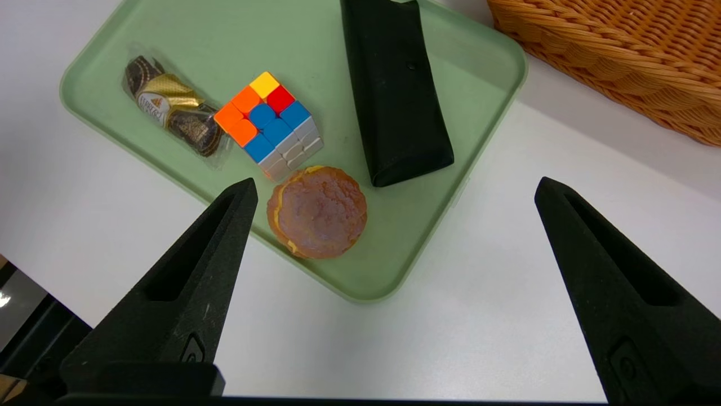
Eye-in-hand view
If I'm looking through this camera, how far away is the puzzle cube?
The depth is 277 mm.
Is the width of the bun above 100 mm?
No.
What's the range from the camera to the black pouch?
Roughly 294 mm.
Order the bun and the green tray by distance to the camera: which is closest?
The closer one is the bun.
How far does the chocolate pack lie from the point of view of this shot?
311 mm or so.
